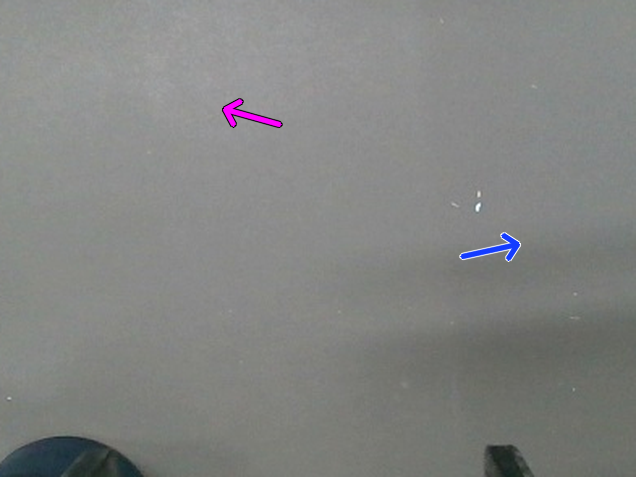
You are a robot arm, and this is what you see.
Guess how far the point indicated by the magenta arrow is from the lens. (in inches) 19.8 inches
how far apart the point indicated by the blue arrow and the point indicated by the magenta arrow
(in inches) 10.2 inches
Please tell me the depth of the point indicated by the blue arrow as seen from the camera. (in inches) 20.0 inches
